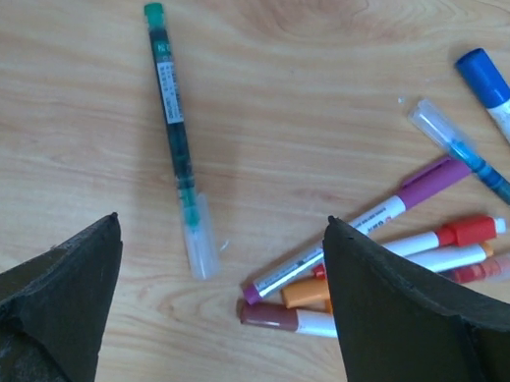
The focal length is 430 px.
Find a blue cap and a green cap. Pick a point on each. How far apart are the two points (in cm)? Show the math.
Blue cap: pixel (475, 65), depth ≈ 22.5 cm
Green cap: pixel (153, 11), depth ≈ 20.8 cm
Difference in the image plane ≈ 16.9 cm
Depth difference = 22.5 − 20.8 = 1.7 cm
Distance = √(difference in the image plane² + depth difference²) = √(16.9² + 1.7²) = 17.0 cm
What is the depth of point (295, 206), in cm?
23.4
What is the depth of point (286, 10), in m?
0.221
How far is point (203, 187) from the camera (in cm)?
22.7
